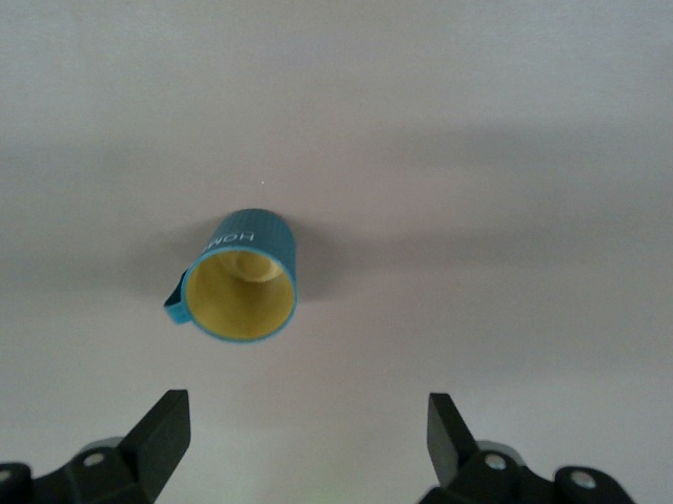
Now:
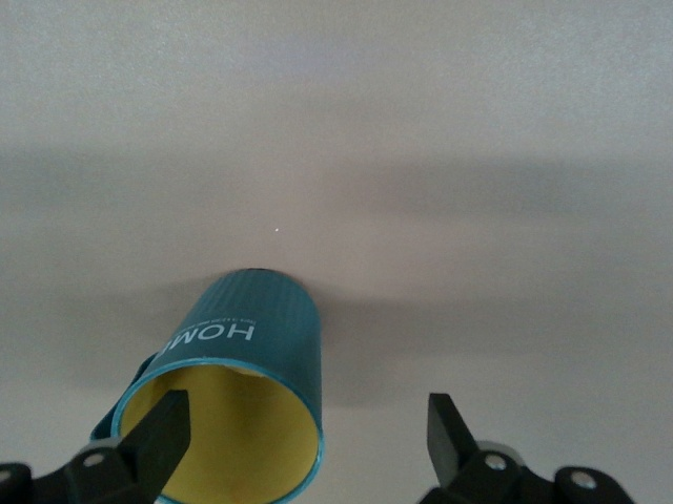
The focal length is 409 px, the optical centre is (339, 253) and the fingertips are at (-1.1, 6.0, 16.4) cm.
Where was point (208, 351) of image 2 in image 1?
[231, 244]
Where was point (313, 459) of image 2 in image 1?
[290, 306]
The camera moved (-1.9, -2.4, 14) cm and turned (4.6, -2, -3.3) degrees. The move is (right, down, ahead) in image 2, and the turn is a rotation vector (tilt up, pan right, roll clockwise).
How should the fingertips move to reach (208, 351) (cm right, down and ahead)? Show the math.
Same point in image 1: (231, 244)
Lens distortion: small
Corrected for the turn = (231, 244) rotated by (-4.6, 2, 3.3) degrees = (246, 271)
Shift in y = 271 - 351 = -80 px
Pixels from centre = 271 - 253 = 18 px
Depth = (focal length * move down - pixels from centre * move ahead) / shift = (409 * (-2.4) - 18 * 14) / (-80) = (-981.6 - 252) / (-80) = -1233.6 / (-80) = 15.4 cm
Right of the camera = (x - centre x) * depth / focal length = (208 - 339) * 15.4 / 409 = -4.9 cm
Down from the camera = (y - centre y) * depth / focal length = (351 - 253) * 15.4 / 409 = 3.7 cm
From the fingertips = (right, down, depth) - fingertips = (-4.9, 3.7, 15.4) - (-1.1, 6.0, 16.4) = (-3.8, -2.3, -1.0) cm
Would closing now pinch that exact spot? no
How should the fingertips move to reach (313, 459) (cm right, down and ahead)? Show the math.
Same point in image 1: (290, 306)
Lens distortion: small
Corrected for the turn = (290, 306) rotated by (-4.6, 2, 3.3) degrees = (300, 337)
Shift in y = 337 - 459 = -122 px
Pixels from centre = 337 - 253 = 84 px
Depth = (focal length * move down - pixels from centre * move ahead) / shift = (409 * (-2.4) - 84 * 14) / (-122) = (-981.6 - 1176) / (-122) = -2157.6 / (-122) = 17.7 cm
Right of the camera = (x - centre x) * depth / focal length = (313 - 339) * 17.7 / 409 = -1.1 cm
Down from the camera = (y - centre y) * depth / focal length = (459 - 253) * 17.7 / 409 = 8.9 cm
From the fingertips = (right, down, depth) - fingertips = (-1.1, 8.9, 17.7) - (-1.1, 6.0, 16.4) = (0.0, 2.9, 1.3) cm
Would closing now pinch that exact spot? no
